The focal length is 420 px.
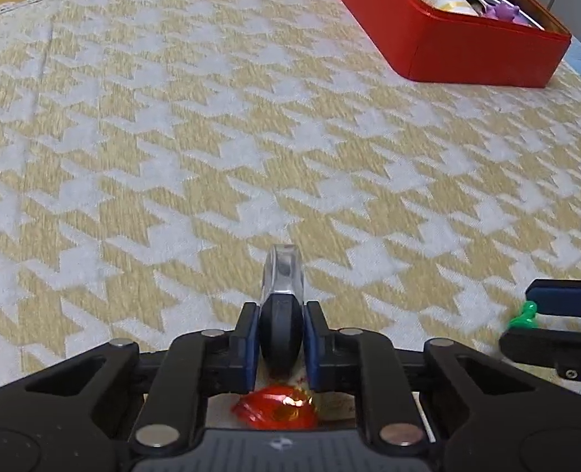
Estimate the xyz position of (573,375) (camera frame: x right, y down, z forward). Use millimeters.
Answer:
(109, 55, 127)

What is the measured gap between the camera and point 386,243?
21.2 cm

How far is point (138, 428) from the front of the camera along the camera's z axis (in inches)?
2.39

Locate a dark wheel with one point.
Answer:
[281,288]

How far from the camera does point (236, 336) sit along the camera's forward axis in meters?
0.11

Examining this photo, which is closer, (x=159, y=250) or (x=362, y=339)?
(x=362, y=339)

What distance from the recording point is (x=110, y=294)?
176 millimetres

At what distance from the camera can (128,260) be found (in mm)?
187

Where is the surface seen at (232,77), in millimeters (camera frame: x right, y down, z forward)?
(-39, -108, 268)

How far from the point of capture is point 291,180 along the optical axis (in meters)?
0.23

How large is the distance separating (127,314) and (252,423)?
0.255ft

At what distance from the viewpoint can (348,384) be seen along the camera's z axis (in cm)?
10.0

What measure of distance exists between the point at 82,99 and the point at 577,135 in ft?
1.31

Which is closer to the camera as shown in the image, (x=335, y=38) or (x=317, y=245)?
(x=317, y=245)

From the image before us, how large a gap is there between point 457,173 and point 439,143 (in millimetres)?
27

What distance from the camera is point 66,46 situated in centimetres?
26.6

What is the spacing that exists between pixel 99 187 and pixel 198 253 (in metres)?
0.07

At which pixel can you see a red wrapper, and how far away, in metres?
(278, 407), 0.132 metres

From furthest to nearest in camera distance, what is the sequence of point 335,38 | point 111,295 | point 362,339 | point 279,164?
point 335,38
point 279,164
point 111,295
point 362,339
